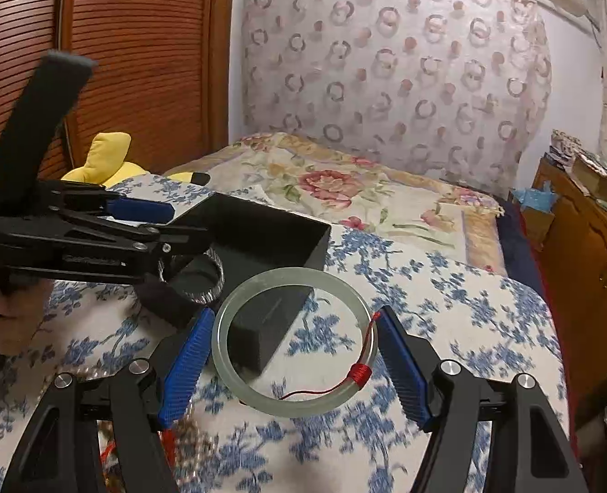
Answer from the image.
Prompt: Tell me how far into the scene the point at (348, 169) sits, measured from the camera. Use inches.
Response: around 48.8 inches

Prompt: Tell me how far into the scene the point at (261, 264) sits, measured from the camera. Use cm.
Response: around 28.3 centimetres

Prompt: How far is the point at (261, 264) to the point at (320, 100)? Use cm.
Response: around 193.9 centimetres

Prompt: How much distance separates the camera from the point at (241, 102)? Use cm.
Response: around 208.2 centimetres

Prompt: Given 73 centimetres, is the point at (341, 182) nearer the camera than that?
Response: no

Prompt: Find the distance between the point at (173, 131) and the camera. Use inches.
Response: around 41.3 inches

